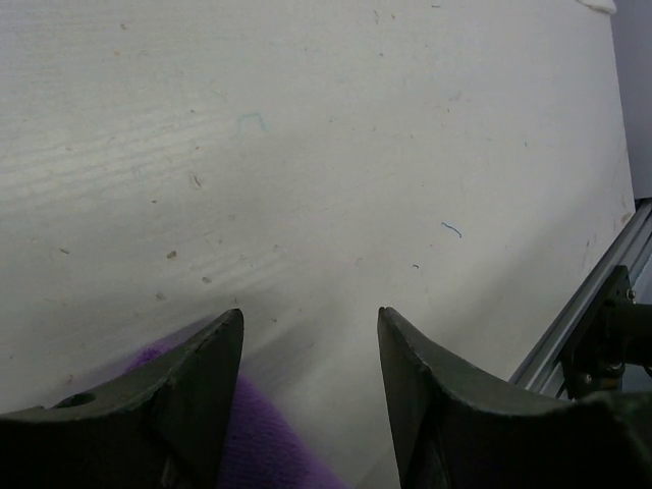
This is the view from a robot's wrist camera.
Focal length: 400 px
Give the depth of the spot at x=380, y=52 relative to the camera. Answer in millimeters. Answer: 219 millimetres
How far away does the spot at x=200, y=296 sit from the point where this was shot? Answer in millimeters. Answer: 150 millimetres
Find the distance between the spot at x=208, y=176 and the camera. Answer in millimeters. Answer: 154 millimetres
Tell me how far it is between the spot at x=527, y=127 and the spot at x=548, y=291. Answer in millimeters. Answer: 147 millimetres
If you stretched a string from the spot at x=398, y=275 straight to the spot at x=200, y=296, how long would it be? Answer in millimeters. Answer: 114 millimetres
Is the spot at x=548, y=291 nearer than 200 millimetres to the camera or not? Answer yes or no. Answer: No
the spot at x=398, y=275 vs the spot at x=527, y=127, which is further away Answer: The spot at x=527, y=127
